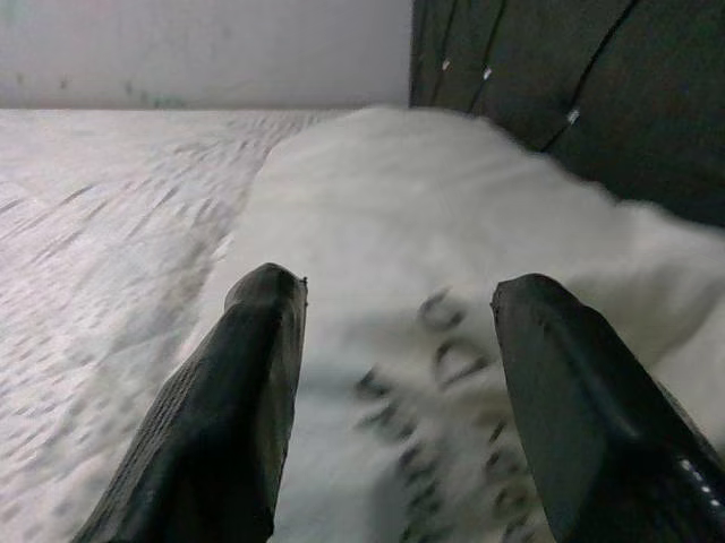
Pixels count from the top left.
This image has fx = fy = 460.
How far do you reckon the surface at (495, 231) is from the surface at (24, 368)?

38.2 cm

Find the distance between the surface at (495, 28) and the camera.

63.3 cm

With the surface at (426, 523) as zero, what's the depth of the surface at (612, 94)?

19.2 cm

Work out how far the surface at (697, 376) is from the camera's viewpoint.

17.9 cm

